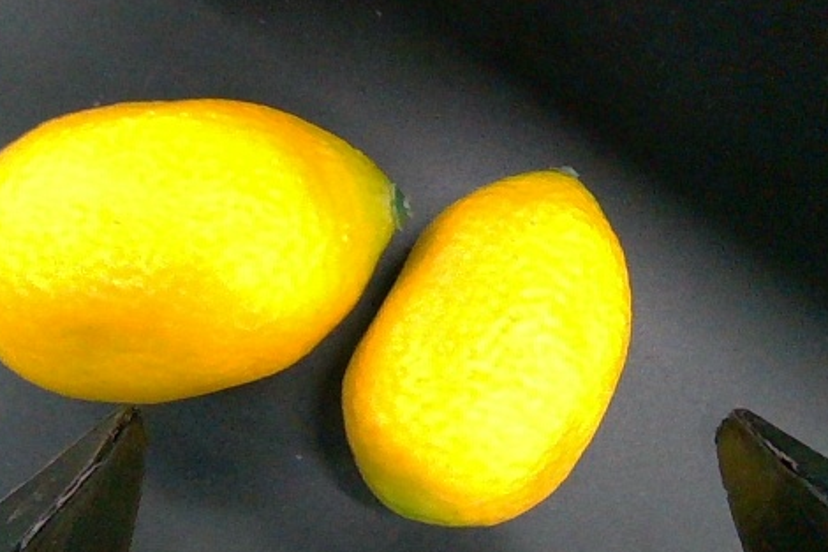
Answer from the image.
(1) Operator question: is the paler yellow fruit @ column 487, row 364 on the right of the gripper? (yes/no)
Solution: Yes.
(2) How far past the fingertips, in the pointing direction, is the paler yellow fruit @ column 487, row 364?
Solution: 1.0 in.
